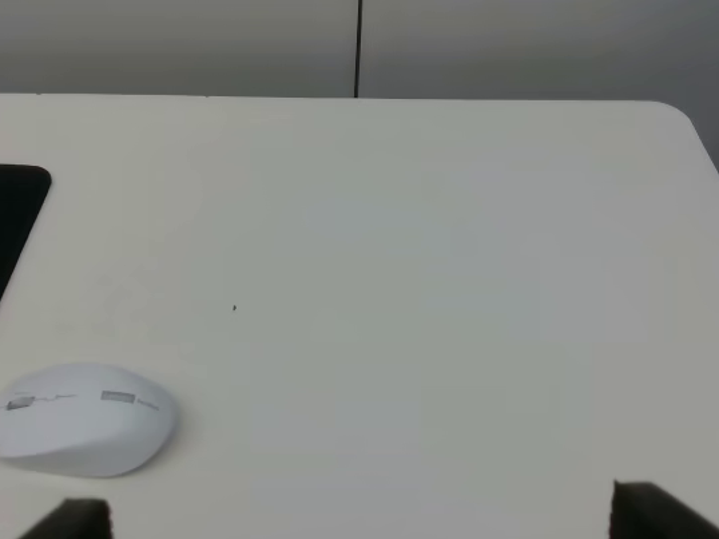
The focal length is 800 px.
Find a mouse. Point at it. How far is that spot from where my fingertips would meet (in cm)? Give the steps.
Where the fingertips would meet: at (364, 533), depth: about 12.0 cm
Mouse: at (79, 420), depth: about 38.5 cm
Ahead = object depth - fingertip depth = 38.5 - 12.0 = 26.5 cm
Right of the fingertips: about -12.5 cm
Down from the fingertips: about 1.4 cm
Straight-line distance = sqrt(ahead^2 + right^2 + down^2) = sqrt(26.5^2 + (-12.5)^2 + 1.4^2) = 29.3 cm
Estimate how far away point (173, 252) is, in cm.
53.5
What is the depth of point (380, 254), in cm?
53.4
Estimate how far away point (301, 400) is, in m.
0.449
